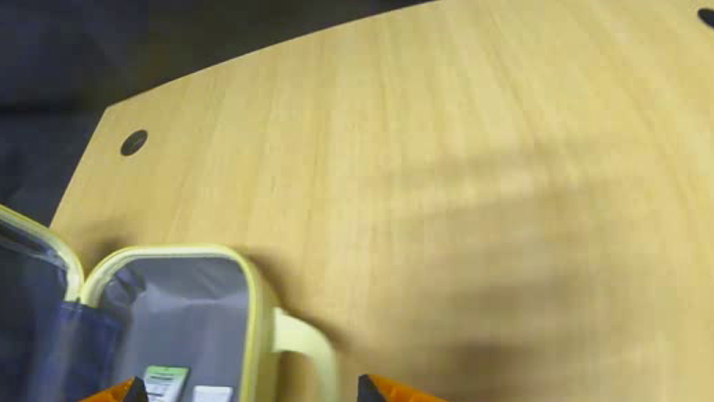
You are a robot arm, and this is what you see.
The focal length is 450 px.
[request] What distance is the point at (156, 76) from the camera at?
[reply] approximately 0.614 metres
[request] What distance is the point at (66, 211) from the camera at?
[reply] approximately 0.590 metres
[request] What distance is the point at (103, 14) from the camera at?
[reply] approximately 0.475 metres
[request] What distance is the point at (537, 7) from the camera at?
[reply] approximately 0.521 metres
